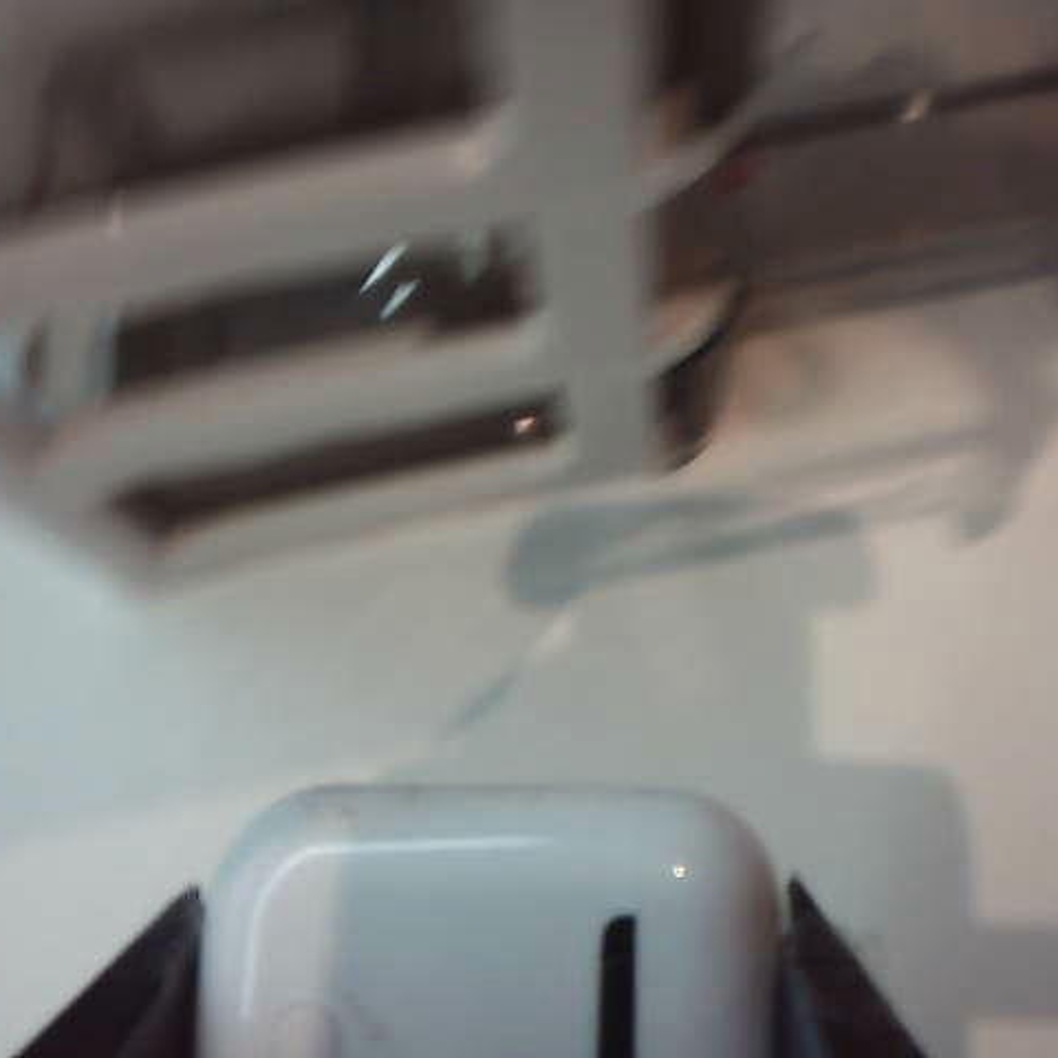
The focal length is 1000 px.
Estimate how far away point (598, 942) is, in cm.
8.3
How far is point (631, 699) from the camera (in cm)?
22.8
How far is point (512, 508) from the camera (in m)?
0.247
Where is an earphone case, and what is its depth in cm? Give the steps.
Pixel: (488, 929)
Edges: (206, 921), (781, 921)
Size in pixels = 781 - 206 = 575 px
Real size ≈ 4.9 cm
Distance = focal length × real size / size in pixels = 1000 × 4.9 / 575 = 8.5 cm
